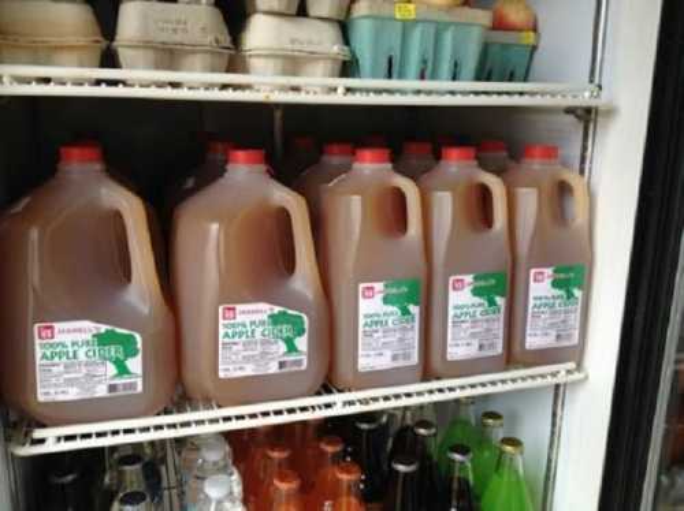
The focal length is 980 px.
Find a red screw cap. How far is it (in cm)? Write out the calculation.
Location: (81, 153)
Endpoints: (59, 153), (101, 152)
Size in the image = √((101 - 59)² + (153 - 152)²) = 42 px
Actual size ≈ 4.1 cm
Distance = focal length × actual size / size in the image = 980 × 4.1 / 42 = 95.7 cm
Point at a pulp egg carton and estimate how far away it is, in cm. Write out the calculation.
Location: (292, 47)
Endpoints: (241, 43), (348, 51)
Size in the image = √((348 - 241)² + (51 - 43)²) = 107 px
Actual size ≈ 11.0 cm
Distance = focal length × actual size / size in the image = 980 × 11.0 / 107 = 100.7 cm
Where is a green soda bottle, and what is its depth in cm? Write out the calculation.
Location: (487, 451)
Endpoints: (478, 498), (494, 411)
Size in the image = √((494 - 478)² + (498 - 411)²) = 88 px
Actual size ≈ 11.1 cm
Distance = focal length × actual size / size in the image = 980 × 11.1 / 88 = 123.6 cm
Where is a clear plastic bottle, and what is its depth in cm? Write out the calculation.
Location: (374, 273)
Endpoints: (371, 148), (379, 385)
Size in the image = √((379 - 371)² + (385 - 148)²) = 237 px
Actual size ≈ 24.8 cm
Distance = focal length × actual size / size in the image = 980 × 24.8 / 237 = 102.5 cm
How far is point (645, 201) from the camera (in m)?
1.084
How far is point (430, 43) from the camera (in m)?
1.061
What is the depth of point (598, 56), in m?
1.077
